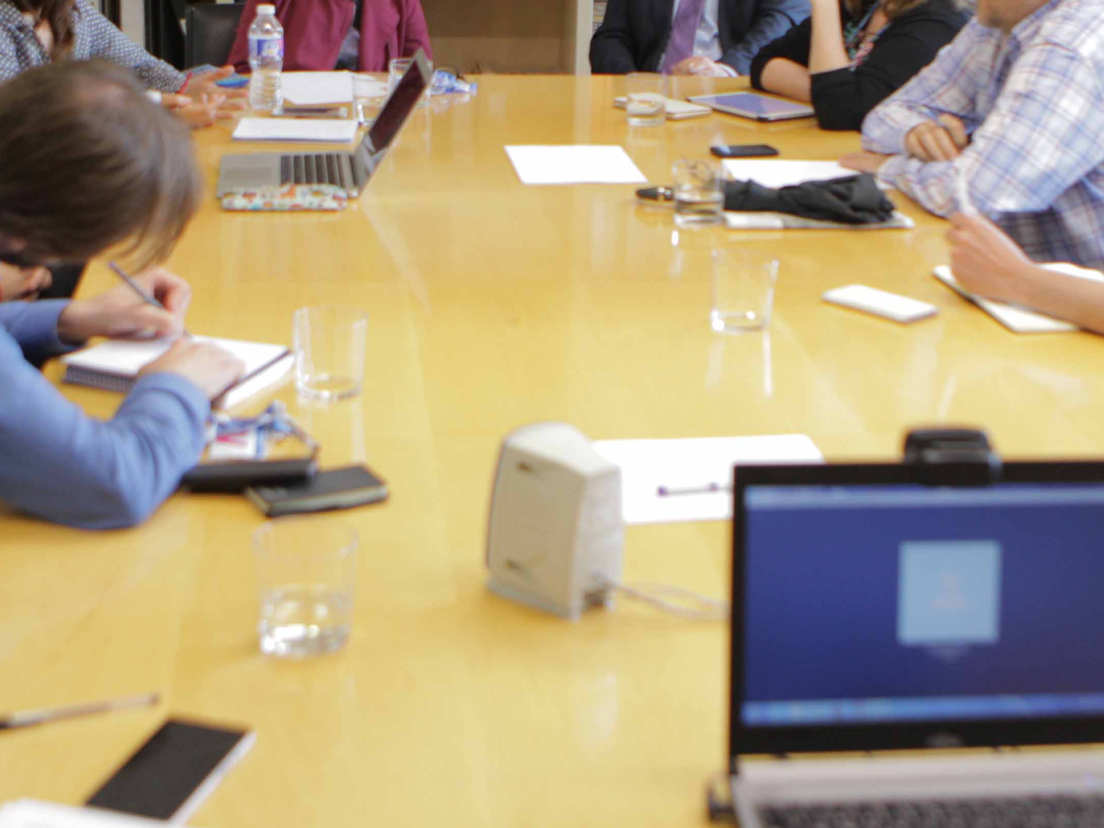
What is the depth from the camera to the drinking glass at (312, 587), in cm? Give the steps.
Opposite edges: (307, 518), (307, 656)
True size across the line of sight ≈ 12.2 cm
Size in the image = 656 − 518 = 138 px
Focal length ≈ 1750 px
Distance from the camera = focal length × true size ÷ size in the image = 1750 × 12.2 ÷ 138 = 154.7 cm
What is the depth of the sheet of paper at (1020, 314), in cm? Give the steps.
Opposite edges: (939, 280), (1103, 277)
True size across the line of sight ≈ 23.4 cm
Size in the image = √((1103 − 939)² + (280 − 277)²) = 164 px
Distance from the camera = focal length × true size ÷ size in the image = 1750 × 23.4 ÷ 164 = 249.7 cm
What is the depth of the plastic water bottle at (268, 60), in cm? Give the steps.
Opposite edges: (267, 4), (264, 115)
True size across the line of sight ≈ 24.7 cm
Size in the image = √((267 − 264)² + (115 − 4)²) = 111 px
Distance from the camera = focal length × true size ÷ size in the image = 1750 × 24.7 ÷ 111 = 389.4 cm
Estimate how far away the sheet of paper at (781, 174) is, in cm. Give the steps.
Opposite edges: (725, 172), (857, 173)
True size across the line of sight ≈ 25.1 cm
Size in the image = √((857 − 725)² + (173 − 172)²) = 132 px
Distance from the camera = focal length × true size ÷ size in the image = 1750 × 25.1 ÷ 132 = 332.8 cm
